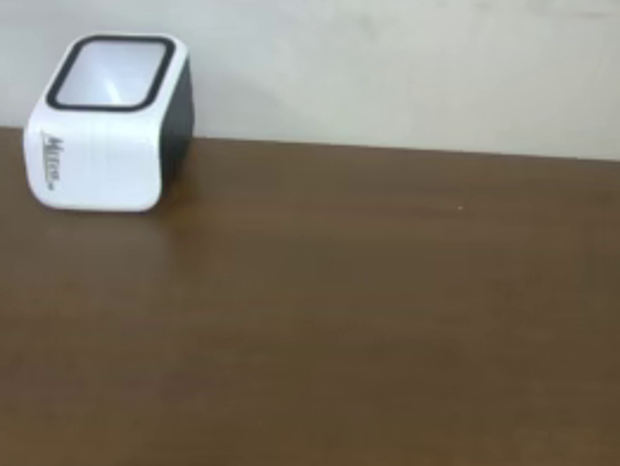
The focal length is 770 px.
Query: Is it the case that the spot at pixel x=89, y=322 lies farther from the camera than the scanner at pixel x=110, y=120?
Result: nope
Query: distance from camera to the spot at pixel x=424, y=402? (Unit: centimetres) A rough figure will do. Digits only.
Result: 36
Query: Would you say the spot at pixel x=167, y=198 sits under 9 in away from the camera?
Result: nope
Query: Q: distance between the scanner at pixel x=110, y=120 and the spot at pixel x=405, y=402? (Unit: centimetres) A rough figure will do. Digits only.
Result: 29
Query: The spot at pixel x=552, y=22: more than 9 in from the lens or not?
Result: yep
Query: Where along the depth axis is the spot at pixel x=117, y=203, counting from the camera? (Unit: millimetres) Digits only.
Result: 542
